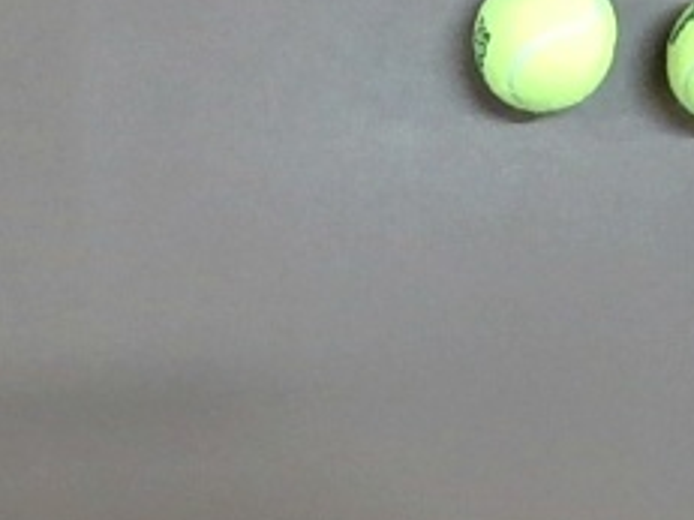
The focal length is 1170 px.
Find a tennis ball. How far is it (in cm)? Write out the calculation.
Location: (545, 19)
Edge pixels: (473, 39), (614, 39)
Apparent size = 614 - 473 = 141 px
Actual size ~ 6.6 cm
Distance from the camera = focal length * actual size / apparent size = 1170 * 6.6 / 141 = 54.8 cm
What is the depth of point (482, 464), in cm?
63.2
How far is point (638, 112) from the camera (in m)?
0.60
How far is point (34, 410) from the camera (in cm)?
63.0
